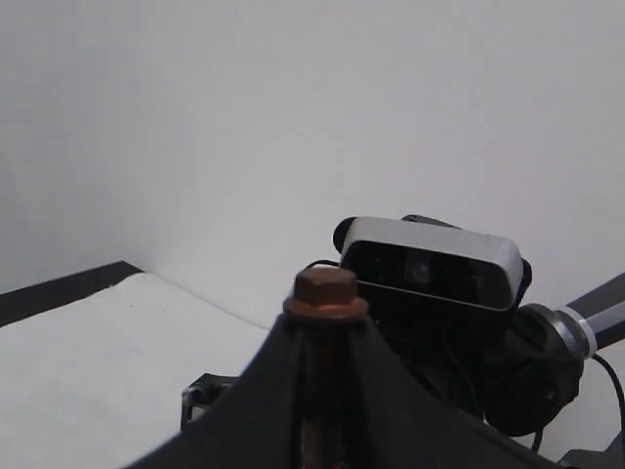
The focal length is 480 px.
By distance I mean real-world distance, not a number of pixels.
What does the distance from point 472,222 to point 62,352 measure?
0.552 metres

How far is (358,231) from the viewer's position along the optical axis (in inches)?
8.21

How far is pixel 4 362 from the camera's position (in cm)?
53.5

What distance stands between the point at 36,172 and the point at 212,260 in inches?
15.20

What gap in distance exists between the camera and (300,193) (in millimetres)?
752

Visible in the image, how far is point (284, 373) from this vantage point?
3.40 inches

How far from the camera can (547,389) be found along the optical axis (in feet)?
0.875

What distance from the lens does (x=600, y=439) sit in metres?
0.666

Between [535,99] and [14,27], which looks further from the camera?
[14,27]

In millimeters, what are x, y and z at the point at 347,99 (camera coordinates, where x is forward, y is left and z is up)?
(695, -49, 165)

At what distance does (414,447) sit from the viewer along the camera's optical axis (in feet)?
0.212

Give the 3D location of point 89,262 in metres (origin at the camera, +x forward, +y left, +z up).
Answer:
(0.917, 0.423, -0.092)

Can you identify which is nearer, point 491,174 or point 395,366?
point 395,366

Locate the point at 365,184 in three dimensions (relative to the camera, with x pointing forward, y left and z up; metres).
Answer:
(0.711, -0.077, 0.044)

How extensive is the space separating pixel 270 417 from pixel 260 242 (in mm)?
727

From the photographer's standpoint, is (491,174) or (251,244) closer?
(491,174)

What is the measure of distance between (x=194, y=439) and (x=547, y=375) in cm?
25.2

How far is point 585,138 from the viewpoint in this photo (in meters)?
0.604

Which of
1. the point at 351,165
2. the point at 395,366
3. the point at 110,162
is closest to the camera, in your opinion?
the point at 395,366

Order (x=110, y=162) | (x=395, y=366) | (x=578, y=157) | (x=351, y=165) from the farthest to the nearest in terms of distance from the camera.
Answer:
(x=110, y=162) > (x=351, y=165) > (x=578, y=157) > (x=395, y=366)

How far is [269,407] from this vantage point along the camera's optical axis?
0.076 metres

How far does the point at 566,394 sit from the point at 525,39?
0.475 metres

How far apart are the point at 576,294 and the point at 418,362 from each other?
52.3cm
